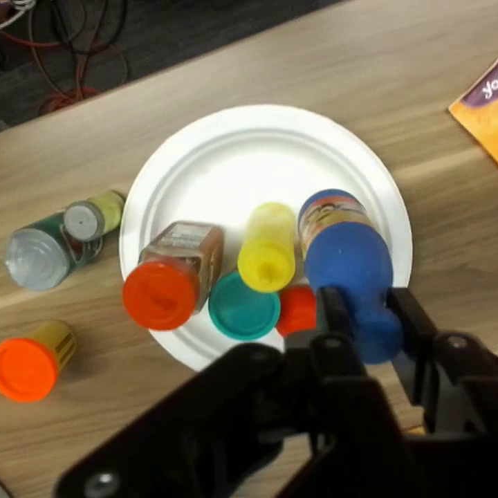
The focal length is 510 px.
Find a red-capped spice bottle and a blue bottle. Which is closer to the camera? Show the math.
Red-capped spice bottle: pixel (171, 279), depth: about 29.1 cm
Blue bottle: pixel (346, 256), depth: about 17.5 cm
Depths: 17.5 < 29.1
Closer to the camera: blue bottle
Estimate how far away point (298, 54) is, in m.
0.355
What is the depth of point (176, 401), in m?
0.103
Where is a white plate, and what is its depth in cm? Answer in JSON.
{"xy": [258, 154], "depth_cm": 37.1}
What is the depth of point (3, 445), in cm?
46.8
